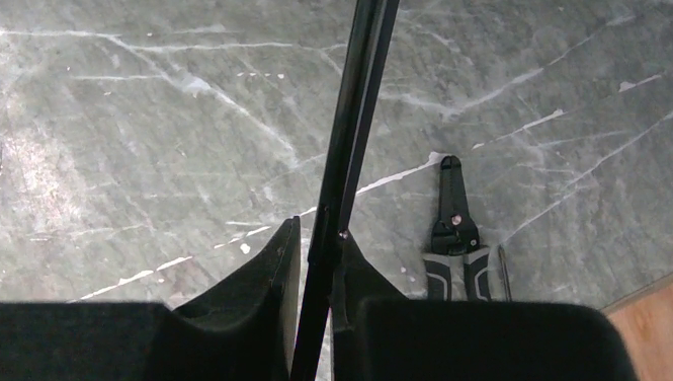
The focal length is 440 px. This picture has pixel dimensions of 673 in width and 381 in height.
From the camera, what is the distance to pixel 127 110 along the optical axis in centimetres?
29.9

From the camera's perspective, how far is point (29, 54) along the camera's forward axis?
0.933 feet

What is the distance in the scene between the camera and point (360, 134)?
0.372ft

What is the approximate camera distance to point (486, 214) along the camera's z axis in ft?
1.181

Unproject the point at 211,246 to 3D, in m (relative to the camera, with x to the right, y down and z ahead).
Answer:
(-0.089, 0.040, 0.313)

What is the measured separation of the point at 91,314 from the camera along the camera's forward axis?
34mm

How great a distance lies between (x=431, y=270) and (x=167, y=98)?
0.762 ft

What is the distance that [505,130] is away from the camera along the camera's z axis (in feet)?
1.188

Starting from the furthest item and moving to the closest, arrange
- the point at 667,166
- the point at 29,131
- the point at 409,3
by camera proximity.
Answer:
the point at 667,166
the point at 409,3
the point at 29,131

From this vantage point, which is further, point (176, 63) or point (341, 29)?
point (341, 29)

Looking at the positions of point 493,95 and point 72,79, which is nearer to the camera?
point 72,79

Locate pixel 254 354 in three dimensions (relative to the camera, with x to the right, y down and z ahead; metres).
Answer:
(-0.013, 0.025, 0.068)

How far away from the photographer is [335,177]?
11.8cm

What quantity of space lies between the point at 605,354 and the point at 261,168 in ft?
0.977

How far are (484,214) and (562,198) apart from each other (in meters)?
0.075

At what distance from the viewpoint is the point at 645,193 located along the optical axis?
1.292 feet

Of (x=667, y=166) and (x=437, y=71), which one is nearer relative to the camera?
(x=437, y=71)

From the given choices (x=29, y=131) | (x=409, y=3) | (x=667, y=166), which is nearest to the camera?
(x=29, y=131)

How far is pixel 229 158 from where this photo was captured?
1.031 feet

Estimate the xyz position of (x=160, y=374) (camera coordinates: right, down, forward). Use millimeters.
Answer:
(-16, 17, 40)

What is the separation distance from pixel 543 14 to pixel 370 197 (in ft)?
0.714

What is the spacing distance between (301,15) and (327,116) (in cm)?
7.7

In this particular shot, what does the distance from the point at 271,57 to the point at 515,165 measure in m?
0.216
